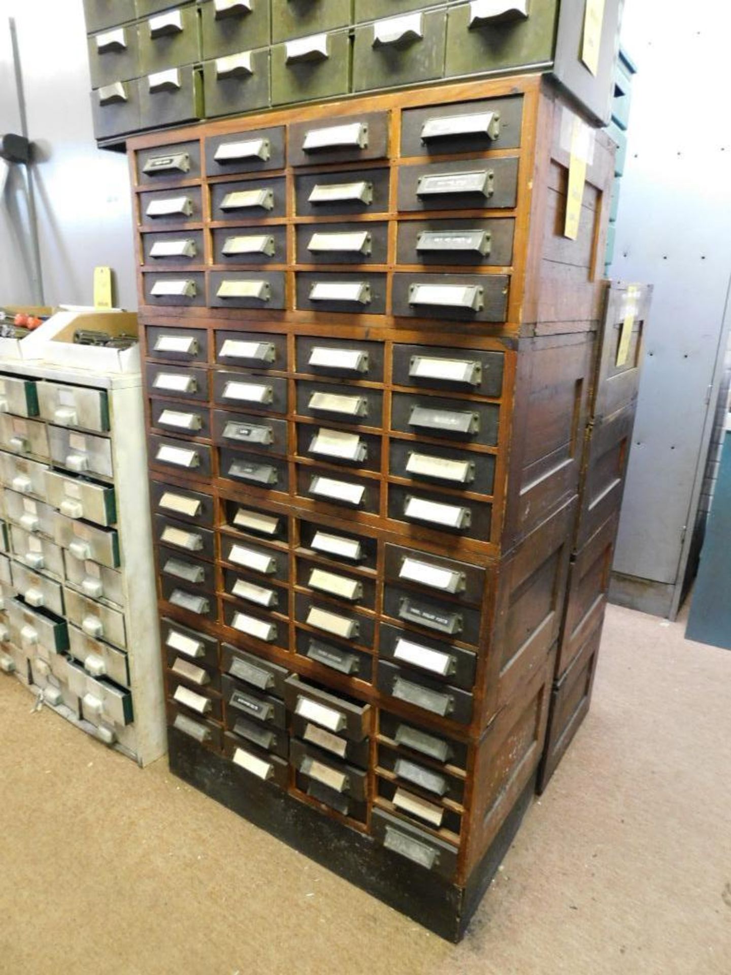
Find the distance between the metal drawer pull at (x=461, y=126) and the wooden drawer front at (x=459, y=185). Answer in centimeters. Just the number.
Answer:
6.6
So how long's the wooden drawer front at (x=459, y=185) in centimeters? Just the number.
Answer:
14.2
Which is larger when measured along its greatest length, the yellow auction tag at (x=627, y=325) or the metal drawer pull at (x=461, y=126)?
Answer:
yellow auction tag
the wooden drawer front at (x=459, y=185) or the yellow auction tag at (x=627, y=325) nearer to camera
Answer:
wooden drawer front
